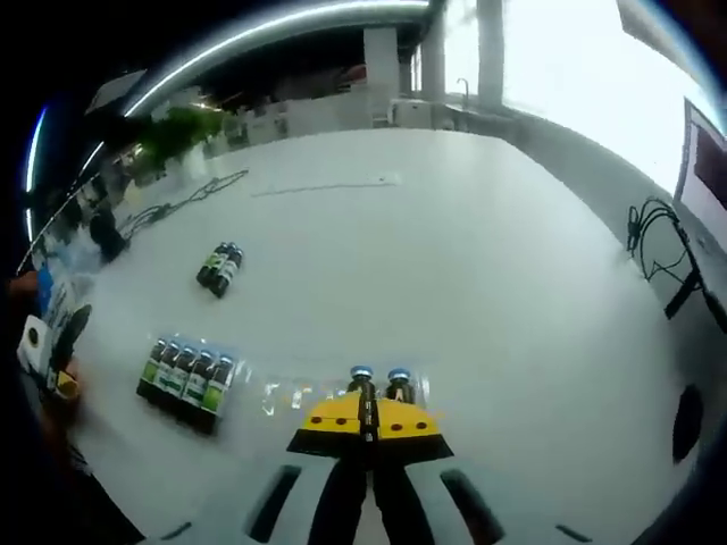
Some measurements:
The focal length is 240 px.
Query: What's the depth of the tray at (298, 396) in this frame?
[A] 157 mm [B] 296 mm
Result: [A]
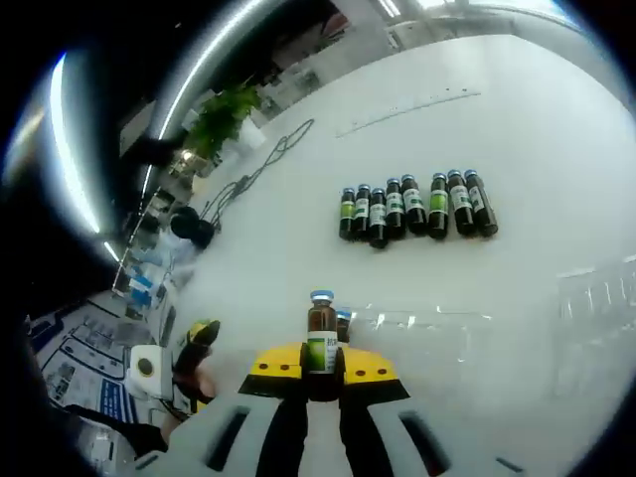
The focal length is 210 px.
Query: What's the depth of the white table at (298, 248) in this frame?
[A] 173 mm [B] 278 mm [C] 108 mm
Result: [B]
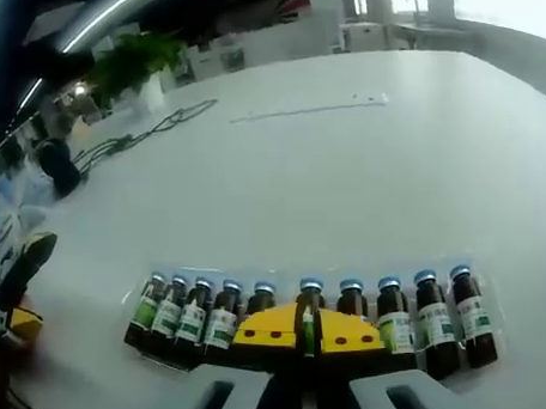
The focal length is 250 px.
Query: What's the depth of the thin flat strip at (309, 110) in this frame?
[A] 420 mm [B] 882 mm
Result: [A]
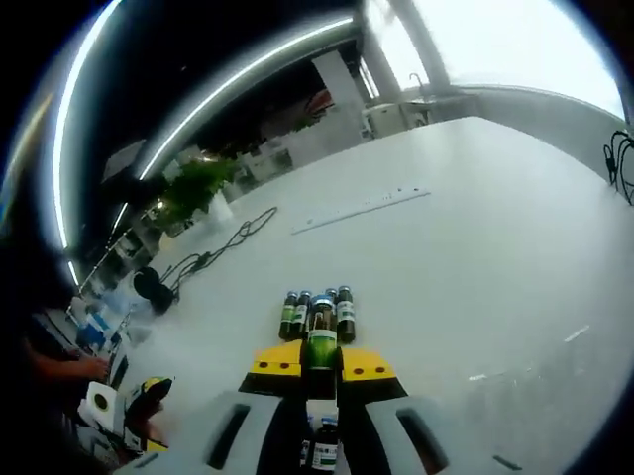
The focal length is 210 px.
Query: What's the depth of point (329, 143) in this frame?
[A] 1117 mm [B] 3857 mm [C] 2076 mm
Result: [A]
